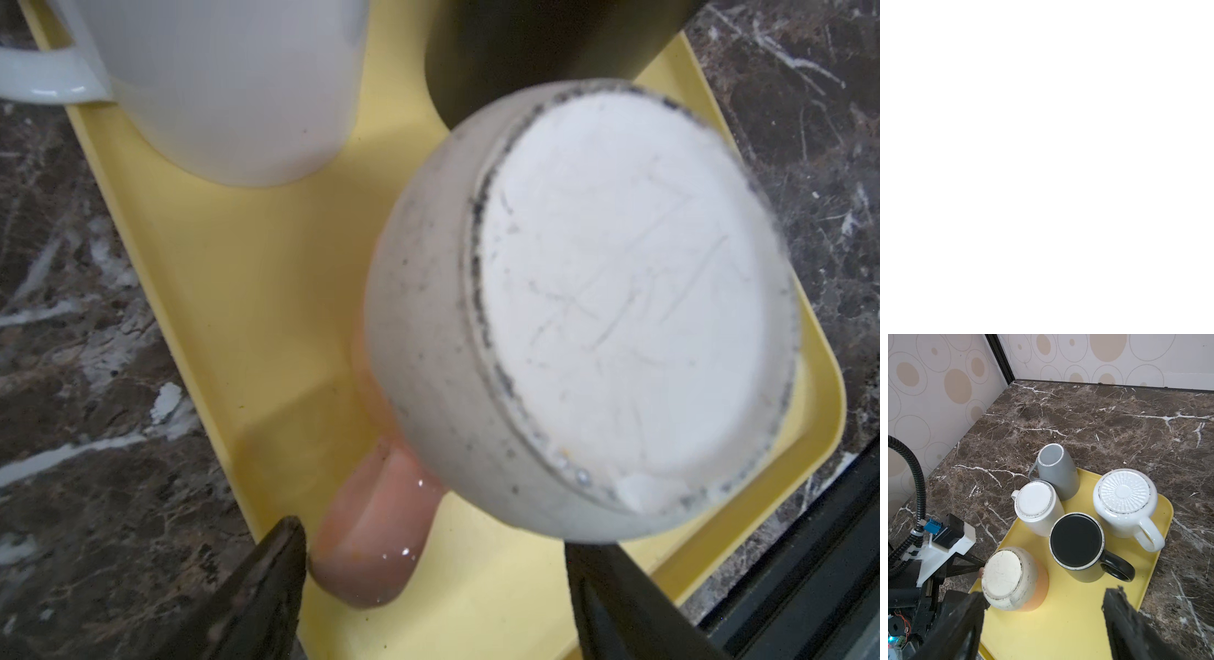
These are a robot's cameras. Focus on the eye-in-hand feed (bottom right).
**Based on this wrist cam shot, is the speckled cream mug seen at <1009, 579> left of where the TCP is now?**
Yes

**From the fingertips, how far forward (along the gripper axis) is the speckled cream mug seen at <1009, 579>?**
0.118 metres

